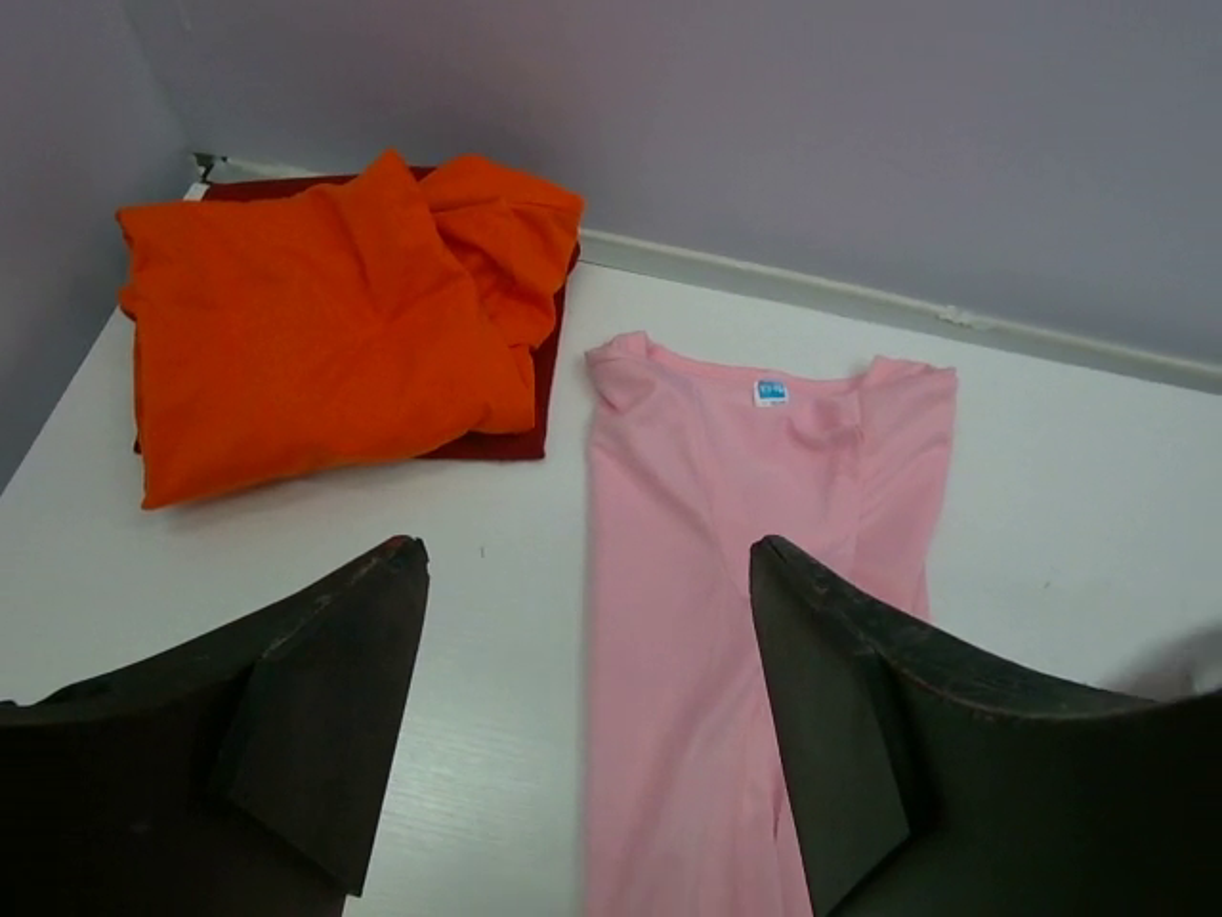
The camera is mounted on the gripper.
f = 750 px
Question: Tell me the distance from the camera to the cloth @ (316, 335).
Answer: Around 43.9 centimetres

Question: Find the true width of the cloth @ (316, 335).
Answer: Around 25.9 centimetres

